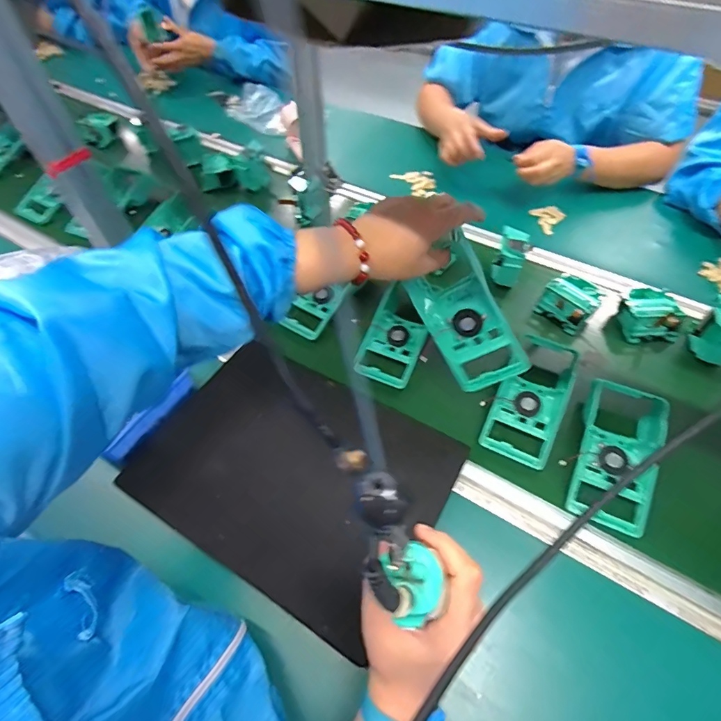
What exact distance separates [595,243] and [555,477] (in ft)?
1.774

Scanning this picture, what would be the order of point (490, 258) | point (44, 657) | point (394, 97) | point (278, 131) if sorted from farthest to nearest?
1. point (394, 97)
2. point (278, 131)
3. point (490, 258)
4. point (44, 657)

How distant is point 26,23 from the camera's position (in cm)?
40.4

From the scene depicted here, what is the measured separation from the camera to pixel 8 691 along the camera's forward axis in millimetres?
183

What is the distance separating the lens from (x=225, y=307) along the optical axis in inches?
13.61

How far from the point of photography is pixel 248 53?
1.111 metres

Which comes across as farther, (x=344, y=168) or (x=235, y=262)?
(x=344, y=168)

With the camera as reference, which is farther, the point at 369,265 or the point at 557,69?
the point at 557,69

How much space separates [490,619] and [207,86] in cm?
136.2

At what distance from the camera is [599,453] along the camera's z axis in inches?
19.93

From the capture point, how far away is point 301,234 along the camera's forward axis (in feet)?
1.267

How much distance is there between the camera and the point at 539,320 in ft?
2.165

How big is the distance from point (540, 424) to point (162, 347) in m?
0.451

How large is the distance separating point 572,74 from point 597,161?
7.57 inches

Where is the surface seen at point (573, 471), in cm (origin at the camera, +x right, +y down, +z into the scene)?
(25.3, 13.2, 49.3)

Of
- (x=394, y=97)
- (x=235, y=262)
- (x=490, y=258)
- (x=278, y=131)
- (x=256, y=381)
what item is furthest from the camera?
(x=394, y=97)

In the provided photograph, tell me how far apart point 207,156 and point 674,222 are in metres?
0.979

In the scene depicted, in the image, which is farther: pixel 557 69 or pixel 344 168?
pixel 344 168

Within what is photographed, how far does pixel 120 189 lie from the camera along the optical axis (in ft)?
2.719

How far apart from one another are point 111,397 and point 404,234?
11.34 inches

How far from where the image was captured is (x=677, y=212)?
2.718 feet

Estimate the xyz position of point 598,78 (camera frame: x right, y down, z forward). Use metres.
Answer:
(0.465, -0.550, 0.811)

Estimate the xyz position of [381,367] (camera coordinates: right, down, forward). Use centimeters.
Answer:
(3.0, 1.0, 60.2)
